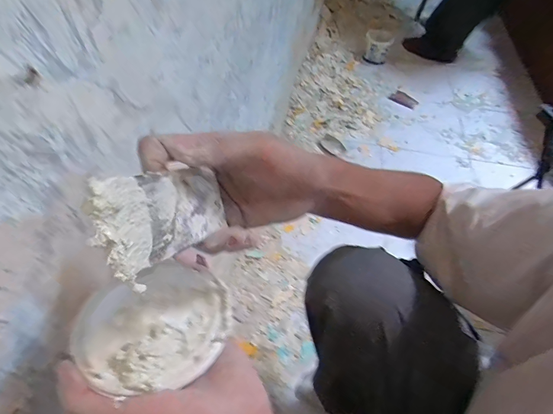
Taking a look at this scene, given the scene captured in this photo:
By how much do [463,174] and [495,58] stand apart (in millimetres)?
856

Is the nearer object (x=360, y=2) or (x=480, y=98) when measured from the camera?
(x=480, y=98)

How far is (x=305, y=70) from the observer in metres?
1.36

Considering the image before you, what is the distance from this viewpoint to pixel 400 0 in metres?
1.91

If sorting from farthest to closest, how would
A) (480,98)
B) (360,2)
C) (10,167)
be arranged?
1. (360,2)
2. (480,98)
3. (10,167)

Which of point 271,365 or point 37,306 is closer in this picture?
point 37,306

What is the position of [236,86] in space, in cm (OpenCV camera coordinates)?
(-7.3, -22.1, 64.0)

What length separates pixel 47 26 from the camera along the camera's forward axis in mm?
215

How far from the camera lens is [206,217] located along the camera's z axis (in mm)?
242

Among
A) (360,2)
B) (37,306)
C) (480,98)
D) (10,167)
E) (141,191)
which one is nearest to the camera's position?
(141,191)

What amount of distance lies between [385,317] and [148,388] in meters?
0.24

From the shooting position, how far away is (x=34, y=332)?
262 mm

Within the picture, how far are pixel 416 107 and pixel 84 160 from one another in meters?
1.39

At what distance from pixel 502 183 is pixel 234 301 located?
1037 millimetres

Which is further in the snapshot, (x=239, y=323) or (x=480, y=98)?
(x=480, y=98)

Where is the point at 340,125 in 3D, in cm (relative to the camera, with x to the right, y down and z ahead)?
(23.0, -29.4, 126.6)

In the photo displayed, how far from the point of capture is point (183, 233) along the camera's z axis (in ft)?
0.71

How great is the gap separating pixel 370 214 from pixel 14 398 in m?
0.34

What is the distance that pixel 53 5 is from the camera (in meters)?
0.22

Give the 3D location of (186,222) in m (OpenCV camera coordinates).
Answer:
(-0.057, 0.010, 0.222)

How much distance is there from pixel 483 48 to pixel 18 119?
2030mm

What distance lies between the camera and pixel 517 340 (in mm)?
286

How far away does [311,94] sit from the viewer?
1316 millimetres
